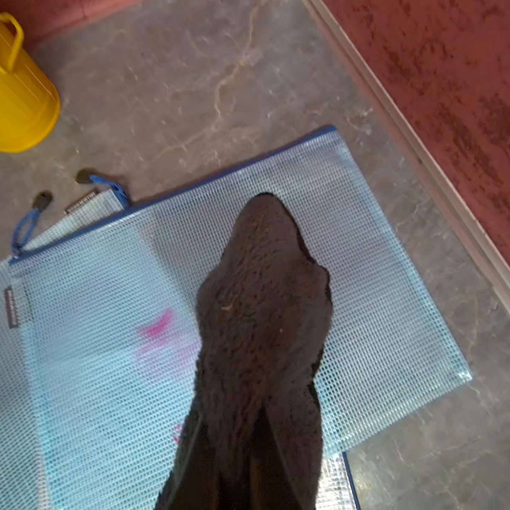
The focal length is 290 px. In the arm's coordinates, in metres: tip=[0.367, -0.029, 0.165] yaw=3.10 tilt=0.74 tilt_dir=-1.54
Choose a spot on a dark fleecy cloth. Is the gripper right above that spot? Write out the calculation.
Dark fleecy cloth: pixel (248, 452)
Going straight down, the gripper lands at: (238, 416)
Error right in the picture ~ 0.004 m
Error up in the picture ~ 0.000 m
Picture right, in the arm's axes = (cos(yaw), sin(yaw)) = (cos(3.10), sin(3.10)) = (-0.999, 0.042)
Picture up, in the arm's axes = (-sin(yaw), cos(yaw)) = (-0.042, -0.999)
Move = error right * picture right + error up * picture up = 0.004 * (-0.999, 0.042) + 0.000 * (-0.042, -0.999) = (-0.004, 0.000) m
Goal = tip + move = (0.367, -0.029) + (-0.004, 0.000) = (0.363, -0.029) m
Length of the move = sqrt((-0.004)**2 + 0.000**2) = 0.004 m
Lined up (within 0.02 m)? 0.004 < 0.02, so yes
